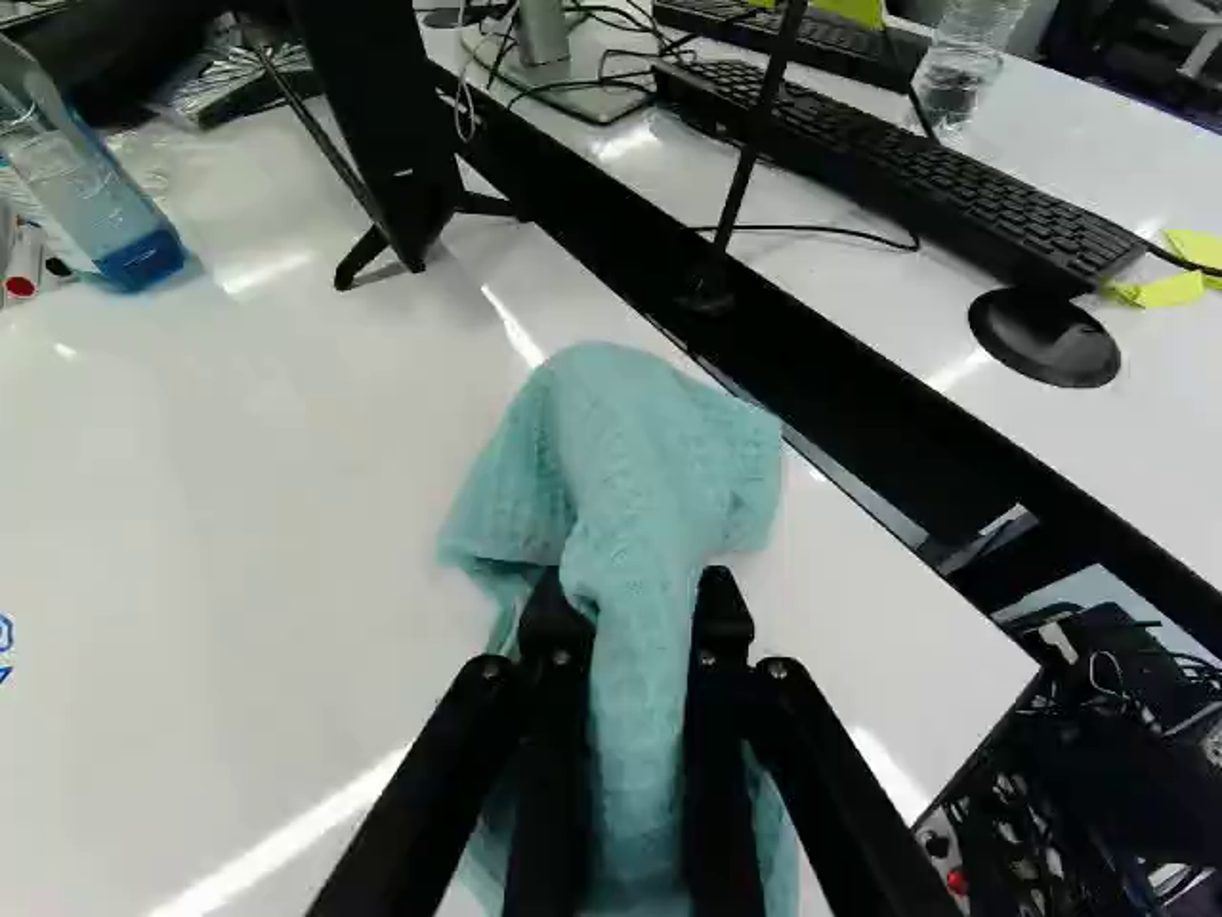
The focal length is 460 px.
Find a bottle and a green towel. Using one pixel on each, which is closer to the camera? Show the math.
Bottle: pixel (961, 65), depth ≈ 38.0 cm
Green towel: pixel (621, 472), depth ≈ 12.6 cm
Depths: 12.6 < 38.0
Closer: green towel
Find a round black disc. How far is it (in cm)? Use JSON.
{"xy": [1037, 333], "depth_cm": 28.2}
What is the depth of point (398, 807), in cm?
9.1
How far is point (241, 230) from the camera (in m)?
0.365
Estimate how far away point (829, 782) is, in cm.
9.5
